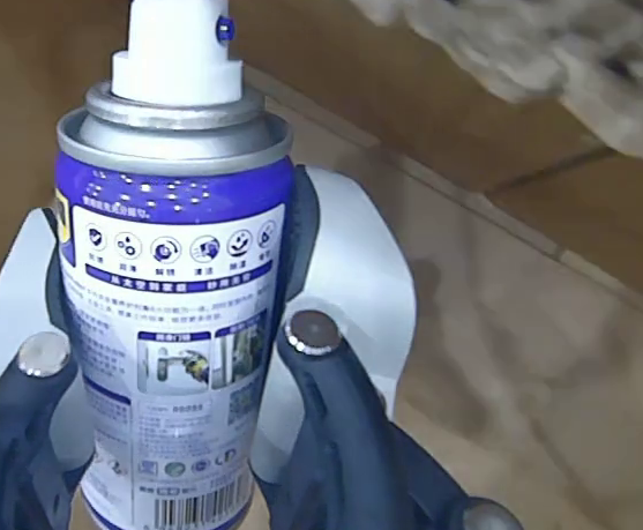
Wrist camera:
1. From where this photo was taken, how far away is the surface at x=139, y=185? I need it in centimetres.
9.1 cm
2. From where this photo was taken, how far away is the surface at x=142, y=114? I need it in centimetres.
9.0 cm
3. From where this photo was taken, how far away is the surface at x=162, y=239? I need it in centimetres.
9.5 cm
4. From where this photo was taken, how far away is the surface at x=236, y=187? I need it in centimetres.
9.6 cm
